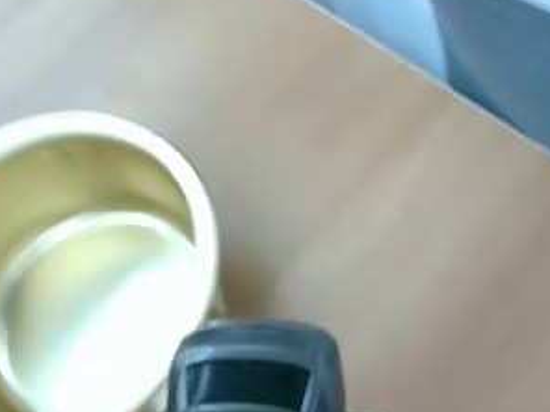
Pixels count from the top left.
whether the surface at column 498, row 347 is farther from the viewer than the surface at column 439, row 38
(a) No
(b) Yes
(a)

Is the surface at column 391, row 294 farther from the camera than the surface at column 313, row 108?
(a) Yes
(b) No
(b)

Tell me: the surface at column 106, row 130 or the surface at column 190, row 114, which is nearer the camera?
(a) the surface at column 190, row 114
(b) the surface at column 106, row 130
(b)

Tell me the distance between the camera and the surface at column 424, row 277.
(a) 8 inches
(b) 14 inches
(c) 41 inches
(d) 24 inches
(b)

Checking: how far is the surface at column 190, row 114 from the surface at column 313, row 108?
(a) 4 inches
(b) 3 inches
(b)

